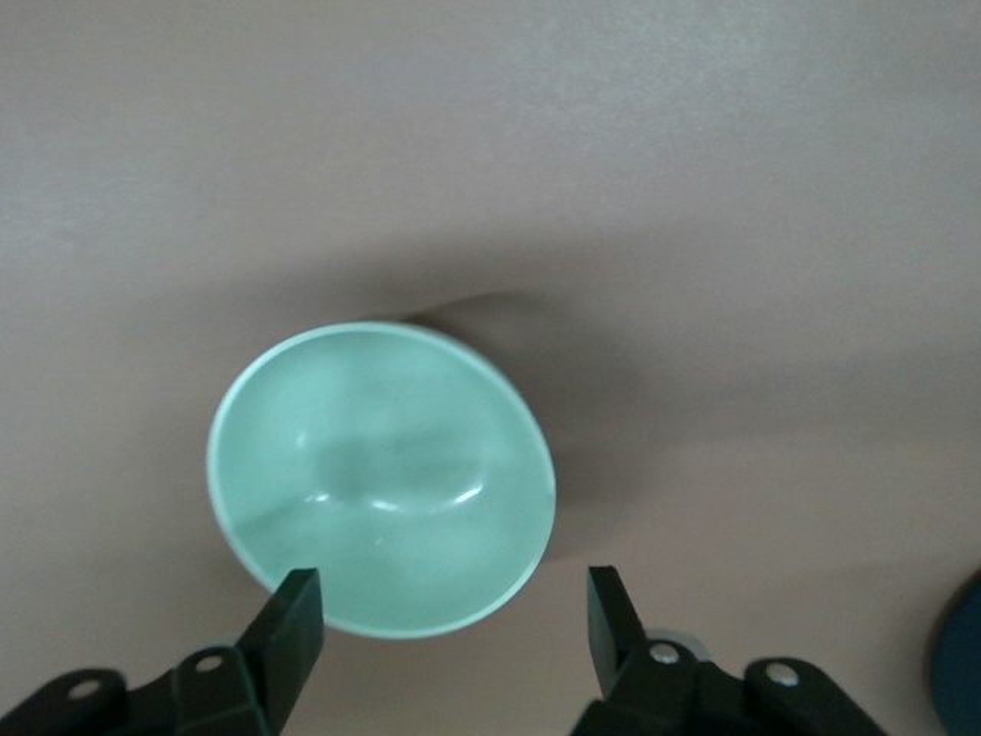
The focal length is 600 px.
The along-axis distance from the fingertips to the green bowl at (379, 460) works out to 115 millimeters.
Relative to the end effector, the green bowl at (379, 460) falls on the left.
